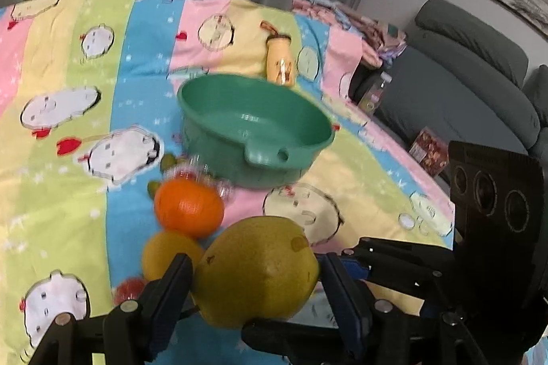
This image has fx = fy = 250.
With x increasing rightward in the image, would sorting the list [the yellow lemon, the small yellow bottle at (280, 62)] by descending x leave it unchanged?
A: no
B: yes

A

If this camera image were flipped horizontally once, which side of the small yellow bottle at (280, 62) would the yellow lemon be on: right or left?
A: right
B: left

A

